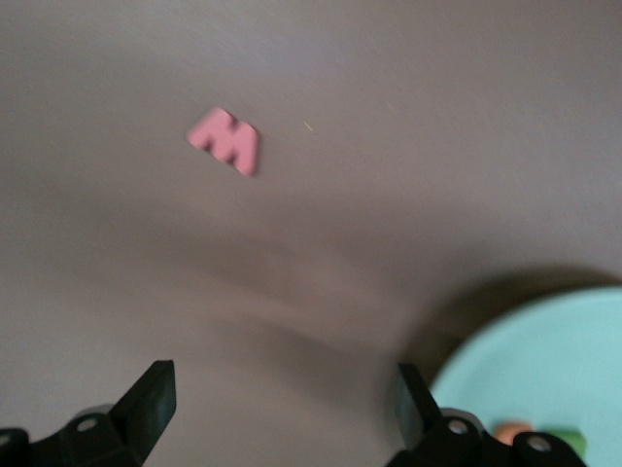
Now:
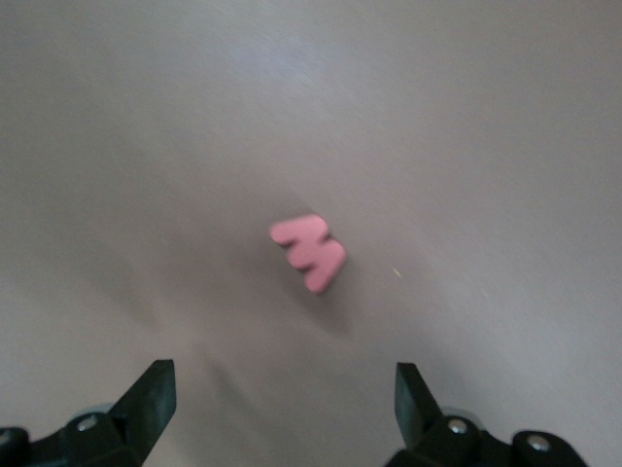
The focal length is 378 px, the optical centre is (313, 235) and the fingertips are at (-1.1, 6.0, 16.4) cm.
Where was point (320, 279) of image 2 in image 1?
[246, 162]
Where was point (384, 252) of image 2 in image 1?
[287, 113]
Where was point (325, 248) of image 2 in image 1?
[237, 133]
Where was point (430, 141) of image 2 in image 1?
out of view
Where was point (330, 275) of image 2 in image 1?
[253, 155]
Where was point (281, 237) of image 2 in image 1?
[199, 141]
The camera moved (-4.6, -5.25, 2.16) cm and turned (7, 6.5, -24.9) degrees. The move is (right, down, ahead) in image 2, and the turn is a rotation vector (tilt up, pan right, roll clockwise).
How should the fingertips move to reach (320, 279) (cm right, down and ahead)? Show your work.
In image 1: (246, 162)
Lens distortion: small
Without the rotation = (246, 162) rotated by (-7, -6.5, 24.9) degrees = (231, 176)
Disparity in y = 176 - 279 = -103 px
Pixels from centre = 176 - 235 = -59 px
Depth = (focal length * move down - pixels from centre * move ahead) / disparity = (378 * (-5.25) - (-59) * 2.16) / (-103) = (-1984.5 - (-127.44)) / (-103) = -1857.06 / (-103) = 18.0 cm
Right of the camera = (x - centre x) * depth / focal length = (320 - 313) * 18.0 / 378 = 0.3 cm
Down from the camera = (y - centre y) * depth / focal length = (279 - 235) * 18.0 / 378 = 2.1 cm
Offset = (right, down, depth) - fingertips = (0.3, 2.1, 18.0) - (-1.1, 6.0, 16.4) = (1.4, -3.9, 1.6) cm
Is that point where the fingertips would close? no
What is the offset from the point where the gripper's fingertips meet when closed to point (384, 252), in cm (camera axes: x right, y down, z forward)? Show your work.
In image 1: (287, 113)
Lens distortion: small
Without the rotation = (287, 113) rotated by (-7, -6.5, 24.9) degrees = (289, 152)
Disparity in y = 152 - 252 = -100 px
Pixels from centre = 152 - 235 = -83 px
Depth = (focal length * move down - pixels from centre * move ahead) / disparity = (378 * (-5.25) - (-83) * 2.16) / (-100) = (-1984.5 - (-179.28)) / (-100) = -1805.22 / (-100) = 18.1 cm
Right of the camera = (x - centre x) * depth / focal length = (384 - 313) * 18.1 / 378 = 3.4 cm
Down from the camera = (y - centre y) * depth / focal length = (252 - 235) * 18.1 / 378 = 0.8 cm
Offset = (right, down, depth) - fingertips = (3.4, 0.8, 18.1) - (-1.1, 6.0, 16.4) = (4.5, -5.2, 1.7) cm
Is that point where the fingertips would close? no
